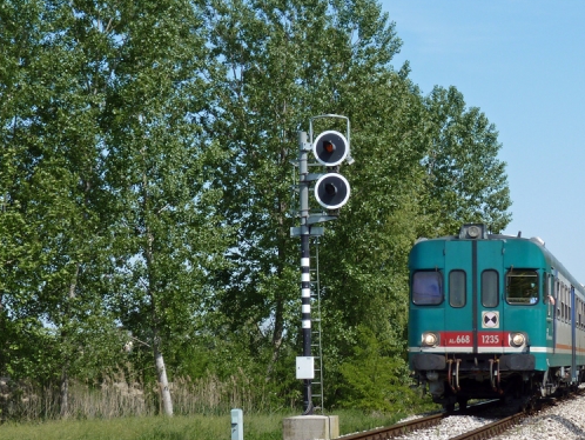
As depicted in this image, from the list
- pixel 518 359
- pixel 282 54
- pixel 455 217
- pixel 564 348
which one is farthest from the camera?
pixel 455 217

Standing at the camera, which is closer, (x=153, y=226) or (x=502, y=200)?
(x=153, y=226)

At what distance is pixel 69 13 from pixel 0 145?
421 cm

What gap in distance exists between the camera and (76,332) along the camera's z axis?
24689 millimetres

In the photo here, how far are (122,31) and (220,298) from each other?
829 centimetres

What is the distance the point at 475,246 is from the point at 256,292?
14.3 metres

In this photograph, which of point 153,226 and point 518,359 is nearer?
point 518,359

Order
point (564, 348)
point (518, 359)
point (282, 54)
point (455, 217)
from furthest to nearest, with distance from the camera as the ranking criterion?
1. point (455, 217)
2. point (282, 54)
3. point (564, 348)
4. point (518, 359)

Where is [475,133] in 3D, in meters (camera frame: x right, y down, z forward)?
(9.35, -4.42, 54.39)

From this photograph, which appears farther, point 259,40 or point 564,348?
point 259,40

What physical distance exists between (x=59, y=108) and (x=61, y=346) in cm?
572

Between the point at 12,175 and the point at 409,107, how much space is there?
57.3ft

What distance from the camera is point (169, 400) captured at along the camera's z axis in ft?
86.5

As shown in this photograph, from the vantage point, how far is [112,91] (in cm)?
2829

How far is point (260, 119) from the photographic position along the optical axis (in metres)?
33.2

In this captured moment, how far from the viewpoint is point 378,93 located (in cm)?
3510

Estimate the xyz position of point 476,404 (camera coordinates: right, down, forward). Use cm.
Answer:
(455, 455, 2641)

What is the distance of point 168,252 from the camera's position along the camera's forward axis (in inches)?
1033

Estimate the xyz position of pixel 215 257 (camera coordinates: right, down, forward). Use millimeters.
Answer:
(-1895, 911, 26564)

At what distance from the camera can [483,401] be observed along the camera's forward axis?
28.1 metres

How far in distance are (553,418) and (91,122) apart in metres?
12.9

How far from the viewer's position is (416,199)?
1420 inches

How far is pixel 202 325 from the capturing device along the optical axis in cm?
2688
